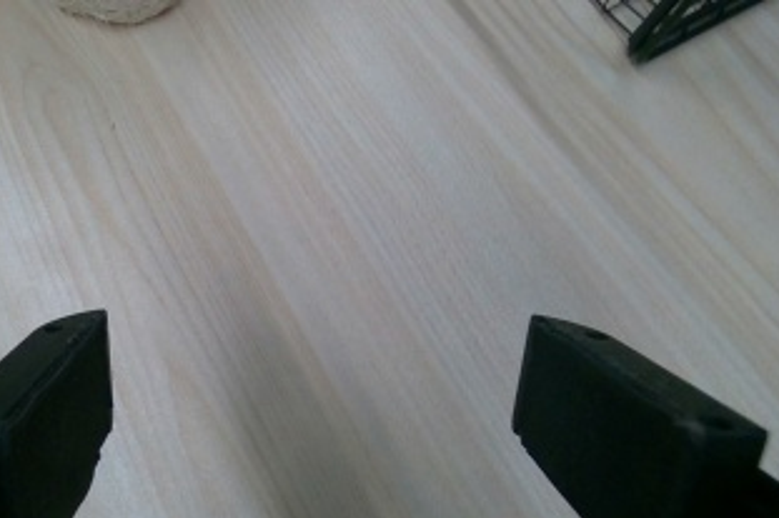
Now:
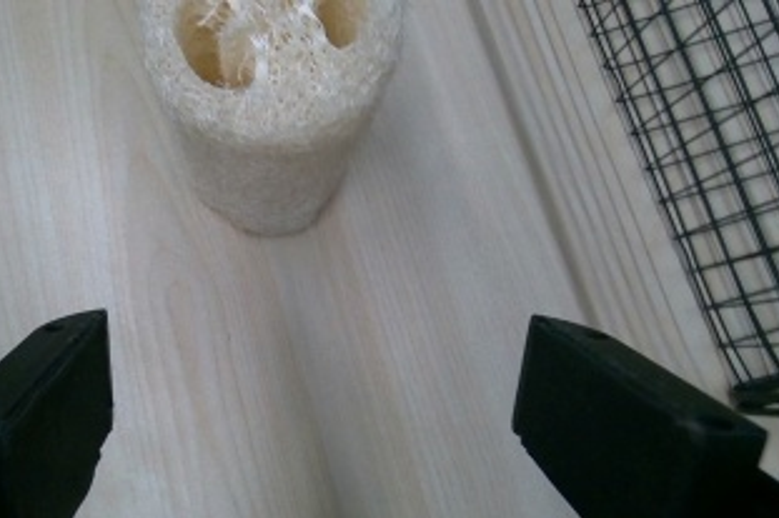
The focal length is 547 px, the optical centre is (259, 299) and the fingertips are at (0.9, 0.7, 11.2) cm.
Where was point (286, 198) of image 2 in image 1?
out of view
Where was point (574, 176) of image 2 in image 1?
out of view
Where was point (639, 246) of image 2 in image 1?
out of view
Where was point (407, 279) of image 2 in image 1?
[282, 30]
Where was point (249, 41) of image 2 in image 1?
out of view
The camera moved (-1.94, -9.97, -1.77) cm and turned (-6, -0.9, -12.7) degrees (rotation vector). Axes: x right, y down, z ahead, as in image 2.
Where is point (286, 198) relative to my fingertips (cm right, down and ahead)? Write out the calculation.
In image 1: out of view, so can't triangulate
Estimated depth ≈ 16.4 cm
Right of the camera = (x - centre x) * depth / focal length = (286 - 259) * 16.4 / 547 = 0.8 cm
Down from the camera = (y - centre y) * depth / focal length = (198 - 299) * 16.4 / 547 = -3.0 cm
Offset = (right, down, depth) - fingertips = (0.8, -3.0, 16.4) - (0.9, 0.7, 11.2) = (-0.1, -3.7, 5.2) cm
Would closing now pinch that exact spot? no
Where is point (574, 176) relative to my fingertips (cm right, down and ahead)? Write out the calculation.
In image 1: out of view, so can't triangulate
Estimated depth ≈ 19.4 cm
Right of the camera = (x - centre x) * depth / focal length = (574 - 259) * 19.4 / 547 = 11.2 cm
Down from the camera = (y - centre y) * depth / focal length = (176 - 299) * 19.4 / 547 = -4.4 cm
Offset = (right, down, depth) - fingertips = (11.2, -4.4, 19.4) - (0.9, 0.7, 11.2) = (10.3, -5.1, 8.2) cm
Would closing now pinch that exact spot? no
